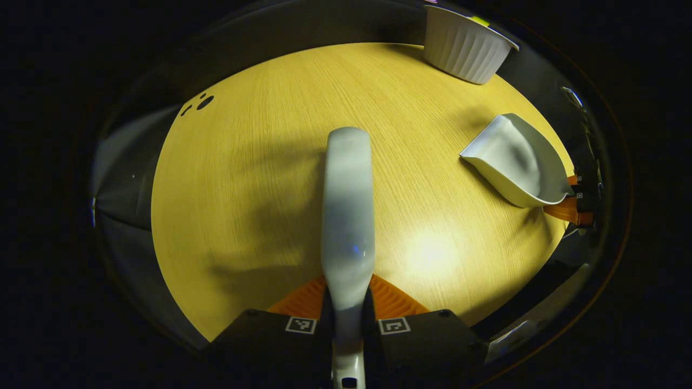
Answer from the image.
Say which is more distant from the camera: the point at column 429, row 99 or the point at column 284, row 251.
The point at column 429, row 99
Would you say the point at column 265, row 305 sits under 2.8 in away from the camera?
No
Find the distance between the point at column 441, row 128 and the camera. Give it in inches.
7.7 in
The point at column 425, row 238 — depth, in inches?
6.5 in
